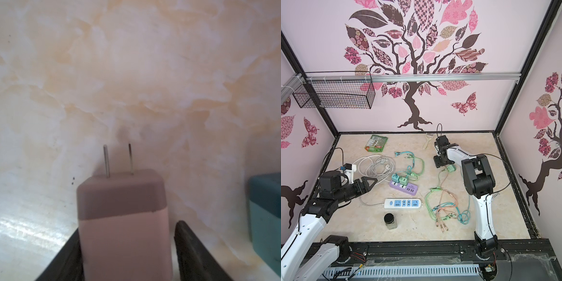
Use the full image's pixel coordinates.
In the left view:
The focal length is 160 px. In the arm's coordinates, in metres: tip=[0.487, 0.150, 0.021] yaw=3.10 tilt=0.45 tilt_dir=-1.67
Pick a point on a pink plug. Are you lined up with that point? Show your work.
Pink plug: at (124, 226)
Going straight down, the gripper lands at: (129, 230)
Gap right in the picture ≈ -0.003 m
Gap up in the picture ≈ 0.015 m
Picture right, in the arm's axes = (cos(yaw), sin(yaw)) = (cos(3.10), sin(3.10)) = (-0.999, 0.042)
Picture up, in the arm's axes = (-sin(yaw), cos(yaw)) = (-0.042, -0.999)
Move = gap right × picture right + gap up × picture up = -0.003 × (-0.999, 0.042) + 0.015 × (-0.042, -0.999) = (0.002, -0.015) m
Target = tip + move = (0.487, 0.150) + (0.002, -0.015) = (0.489, 0.135) m
Length of the move = √(0.002² + (-0.015)²) = 0.015 m
Lined up (within 0.02 m)? 0.015 < 0.02, so yes
